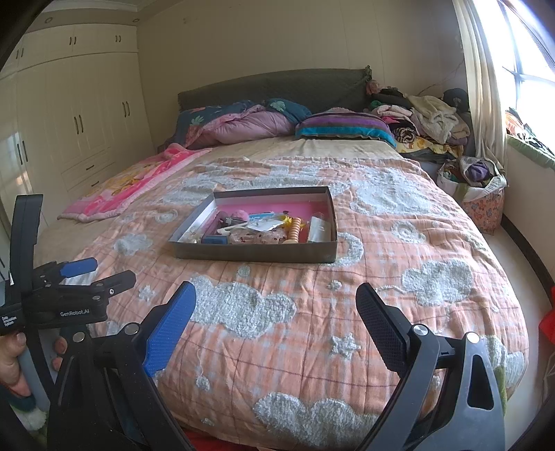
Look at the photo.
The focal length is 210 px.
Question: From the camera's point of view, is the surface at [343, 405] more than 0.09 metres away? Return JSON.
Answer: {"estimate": true}

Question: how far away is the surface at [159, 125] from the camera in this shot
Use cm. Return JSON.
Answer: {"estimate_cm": 241.4}

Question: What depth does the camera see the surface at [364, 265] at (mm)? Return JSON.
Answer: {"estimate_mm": 310}

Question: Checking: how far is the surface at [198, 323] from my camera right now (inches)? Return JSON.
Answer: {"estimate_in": 10.2}

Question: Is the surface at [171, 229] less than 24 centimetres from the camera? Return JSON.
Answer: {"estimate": false}

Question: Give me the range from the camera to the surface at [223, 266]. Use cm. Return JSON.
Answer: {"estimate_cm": 34.9}

